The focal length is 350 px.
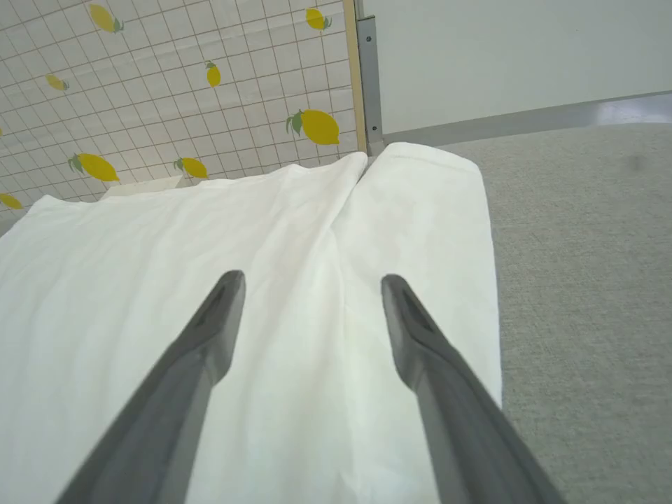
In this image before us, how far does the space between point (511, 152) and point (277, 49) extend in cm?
57.3

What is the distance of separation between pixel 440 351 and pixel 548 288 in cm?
13.6

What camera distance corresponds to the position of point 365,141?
832 millimetres

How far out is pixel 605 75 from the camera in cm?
92.2

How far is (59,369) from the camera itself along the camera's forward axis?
17.5 cm

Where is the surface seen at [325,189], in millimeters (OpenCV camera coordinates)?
(-8, -51, 282)

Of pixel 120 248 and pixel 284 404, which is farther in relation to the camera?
pixel 120 248

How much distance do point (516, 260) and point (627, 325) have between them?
57mm

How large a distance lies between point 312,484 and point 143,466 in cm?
8.8

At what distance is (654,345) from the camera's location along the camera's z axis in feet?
0.523

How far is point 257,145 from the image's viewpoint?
2.711 feet

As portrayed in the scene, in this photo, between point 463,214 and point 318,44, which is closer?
point 463,214

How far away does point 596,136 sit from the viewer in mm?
318

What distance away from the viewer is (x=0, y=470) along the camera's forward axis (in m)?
0.136

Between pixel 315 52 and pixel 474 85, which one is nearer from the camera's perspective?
pixel 315 52

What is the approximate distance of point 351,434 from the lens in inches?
5.31

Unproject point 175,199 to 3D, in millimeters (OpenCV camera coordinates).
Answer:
(-158, -52, 323)
